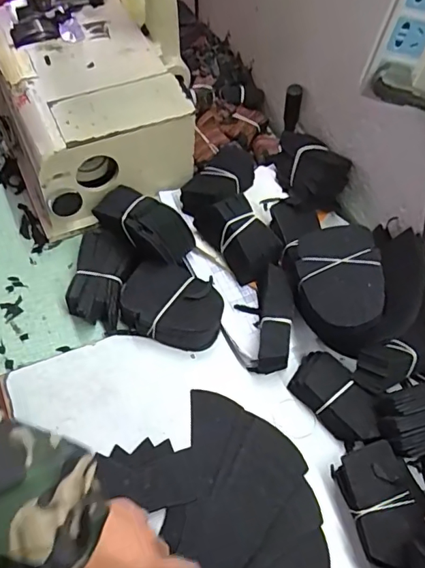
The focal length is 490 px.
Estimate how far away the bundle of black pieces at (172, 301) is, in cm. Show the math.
Opposite edges: (119, 305), (224, 305)
True span ≈ 13.6 cm
Span in the image = 224 - 119 = 105 px
Depth = focal length * true span / span in the image = 490 * 13.6 / 105 = 63.5 cm
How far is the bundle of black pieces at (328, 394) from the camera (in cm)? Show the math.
Opposite edges: (301, 360), (378, 438)
True span ≈ 13.0 cm
Span in the image = sqrt((378 - 301)^2 + (438 - 360)^2) = 110 px
Depth = focal length * true span / span in the image = 490 * 13.0 / 110 = 57.9 cm
